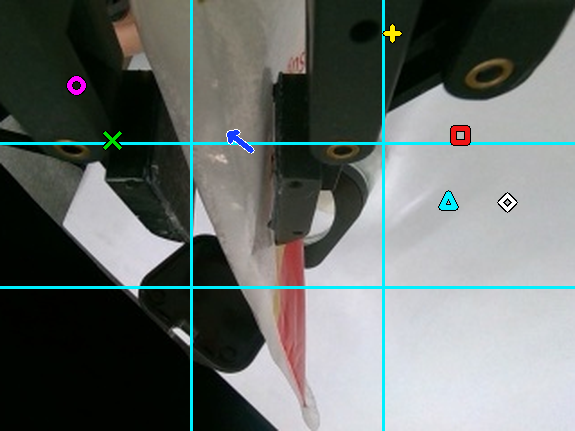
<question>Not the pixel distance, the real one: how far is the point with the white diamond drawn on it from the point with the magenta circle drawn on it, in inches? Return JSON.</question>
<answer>{"answer_in": 10.7}</answer>
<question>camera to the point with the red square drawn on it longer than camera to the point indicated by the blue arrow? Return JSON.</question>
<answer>{"answer": true}</answer>
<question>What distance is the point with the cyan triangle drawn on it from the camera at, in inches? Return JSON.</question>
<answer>{"answer_in": 10.9}</answer>
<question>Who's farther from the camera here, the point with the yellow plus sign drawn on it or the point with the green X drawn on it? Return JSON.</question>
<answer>{"answer": "point with the green X drawn on it"}</answer>
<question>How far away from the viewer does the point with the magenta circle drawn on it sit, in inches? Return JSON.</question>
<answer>{"answer_in": 2.4}</answer>
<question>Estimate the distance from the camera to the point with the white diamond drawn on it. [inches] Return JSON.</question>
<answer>{"answer_in": 10.4}</answer>
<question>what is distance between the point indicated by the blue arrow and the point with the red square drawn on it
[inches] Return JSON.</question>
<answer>{"answer_in": 8.7}</answer>
